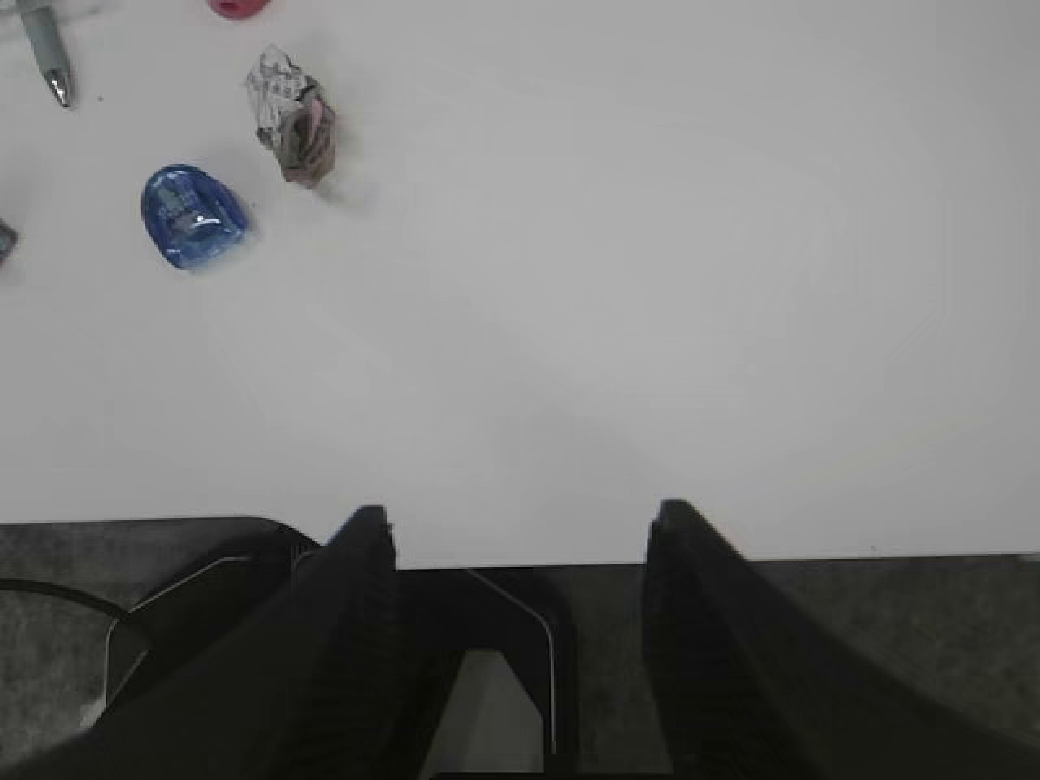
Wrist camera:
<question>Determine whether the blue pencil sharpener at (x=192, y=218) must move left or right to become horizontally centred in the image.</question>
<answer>Right.</answer>
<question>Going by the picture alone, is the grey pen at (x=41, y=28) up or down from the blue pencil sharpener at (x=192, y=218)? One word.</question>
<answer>Up.</answer>
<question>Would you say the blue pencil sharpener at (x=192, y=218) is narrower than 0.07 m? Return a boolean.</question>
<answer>True</answer>
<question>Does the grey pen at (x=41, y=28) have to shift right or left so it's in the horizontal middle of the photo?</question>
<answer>Right.</answer>
